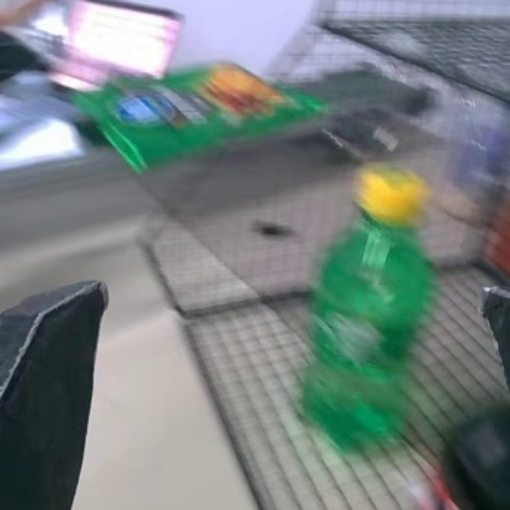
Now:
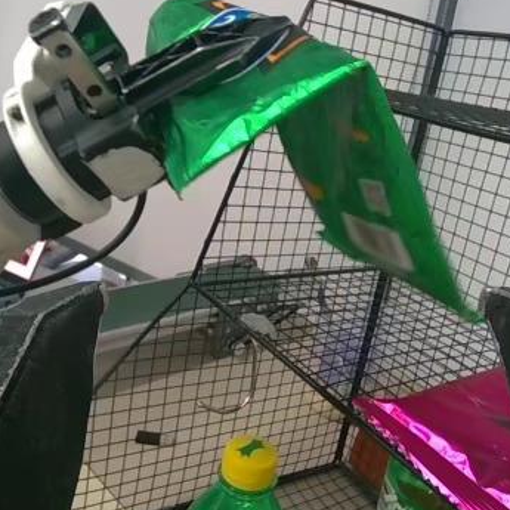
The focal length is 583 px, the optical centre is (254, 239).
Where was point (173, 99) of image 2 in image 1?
out of view
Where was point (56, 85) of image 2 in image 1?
out of view
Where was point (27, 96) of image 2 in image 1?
out of view
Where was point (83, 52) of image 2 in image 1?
out of view
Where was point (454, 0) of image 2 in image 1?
out of view
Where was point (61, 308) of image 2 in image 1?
on the gripper
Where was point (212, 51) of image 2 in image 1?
out of view
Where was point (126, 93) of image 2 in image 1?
out of view
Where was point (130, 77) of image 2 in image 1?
out of view
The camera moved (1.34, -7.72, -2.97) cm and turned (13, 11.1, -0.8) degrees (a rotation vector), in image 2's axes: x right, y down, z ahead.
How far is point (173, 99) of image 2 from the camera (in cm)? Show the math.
Same point in image 1: out of view, so can't triangulate
Depth by eye ≈ 21.6 cm
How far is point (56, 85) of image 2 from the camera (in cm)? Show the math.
Same point in image 1: out of view, so can't triangulate
Depth by eye ≈ 21.7 cm
